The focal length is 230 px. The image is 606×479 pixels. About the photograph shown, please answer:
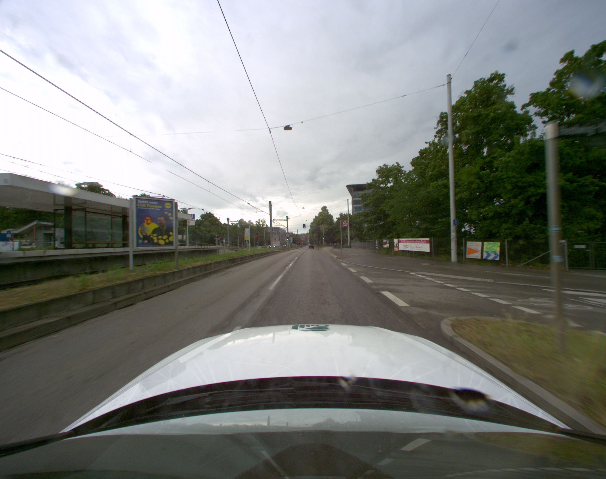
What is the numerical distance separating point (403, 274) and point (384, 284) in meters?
2.93

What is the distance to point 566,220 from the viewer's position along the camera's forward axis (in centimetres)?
1213

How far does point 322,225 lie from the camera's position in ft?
194

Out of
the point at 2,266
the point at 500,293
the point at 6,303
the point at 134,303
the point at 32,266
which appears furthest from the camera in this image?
the point at 32,266

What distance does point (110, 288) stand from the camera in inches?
220

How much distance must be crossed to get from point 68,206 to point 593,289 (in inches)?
885

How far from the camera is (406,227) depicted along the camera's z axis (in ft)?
68.4

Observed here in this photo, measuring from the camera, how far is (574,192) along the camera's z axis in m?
11.2

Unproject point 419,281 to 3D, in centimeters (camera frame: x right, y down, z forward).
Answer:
(415, 160, 843)

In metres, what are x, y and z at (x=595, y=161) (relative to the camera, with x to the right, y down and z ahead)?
(14.69, -3.83, 11.54)

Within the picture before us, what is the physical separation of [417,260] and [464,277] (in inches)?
234

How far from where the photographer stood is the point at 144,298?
20.3 ft

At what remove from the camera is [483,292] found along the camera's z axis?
6787 mm

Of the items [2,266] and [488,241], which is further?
[488,241]

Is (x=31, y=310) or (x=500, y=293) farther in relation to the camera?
(x=500, y=293)

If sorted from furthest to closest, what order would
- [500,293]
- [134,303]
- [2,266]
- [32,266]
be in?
[32,266]
[2,266]
[500,293]
[134,303]

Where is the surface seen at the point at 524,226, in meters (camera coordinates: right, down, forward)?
(11.48, -0.63, 11.99)

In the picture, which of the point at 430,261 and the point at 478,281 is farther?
the point at 430,261

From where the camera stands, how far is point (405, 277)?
930cm

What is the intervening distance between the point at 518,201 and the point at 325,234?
49936mm

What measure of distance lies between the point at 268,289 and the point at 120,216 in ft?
47.5

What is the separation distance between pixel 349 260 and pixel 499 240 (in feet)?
29.3

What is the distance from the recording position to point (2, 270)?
25.4 ft
